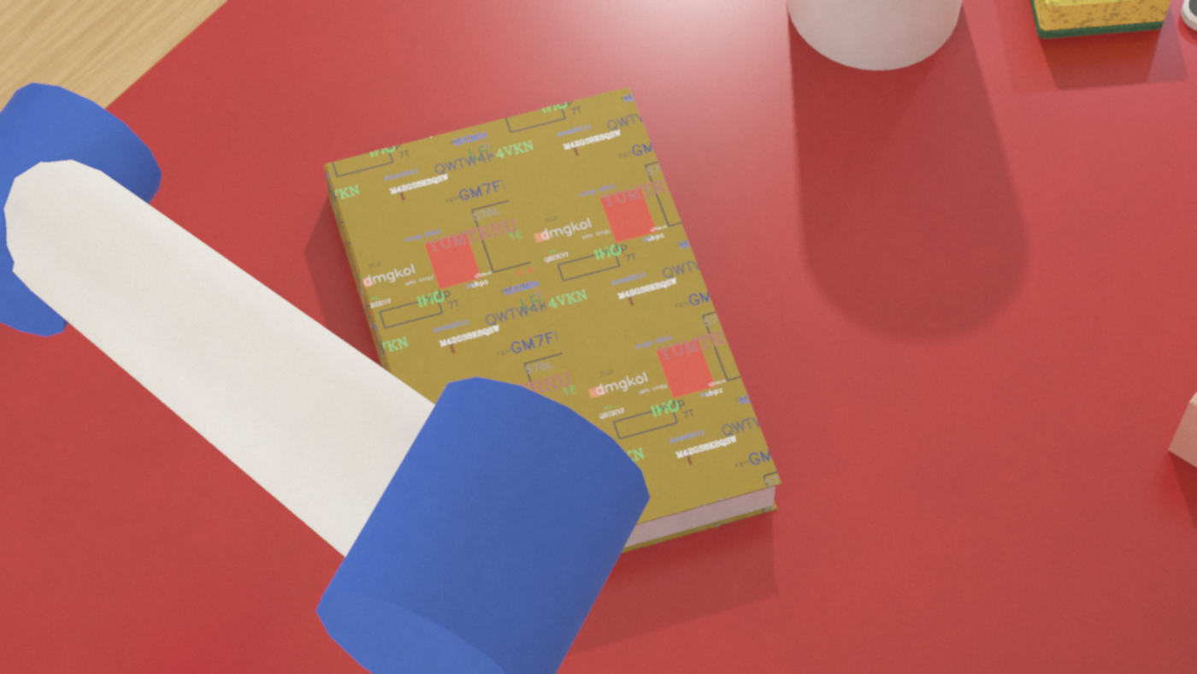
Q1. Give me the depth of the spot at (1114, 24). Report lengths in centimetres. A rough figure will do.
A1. 128 cm

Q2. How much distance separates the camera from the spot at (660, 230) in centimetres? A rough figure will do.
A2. 120 cm

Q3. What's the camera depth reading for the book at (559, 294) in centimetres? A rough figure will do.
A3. 119 cm

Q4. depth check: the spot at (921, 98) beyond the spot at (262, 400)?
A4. yep

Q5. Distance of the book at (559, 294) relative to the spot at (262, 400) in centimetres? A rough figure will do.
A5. 45 cm

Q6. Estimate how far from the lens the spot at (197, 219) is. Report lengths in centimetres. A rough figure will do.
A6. 123 cm

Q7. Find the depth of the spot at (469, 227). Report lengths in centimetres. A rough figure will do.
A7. 120 cm

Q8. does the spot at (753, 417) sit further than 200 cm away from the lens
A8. nope

